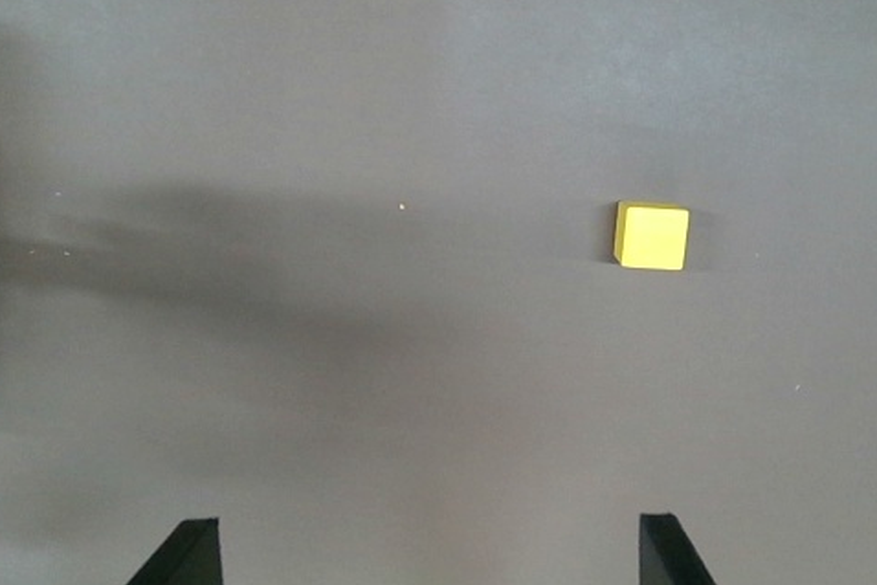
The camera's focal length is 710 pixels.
In this image, the depth of the yellow block is roughly 0.57 m.
The lateral correction needed for the yellow block is to the right.
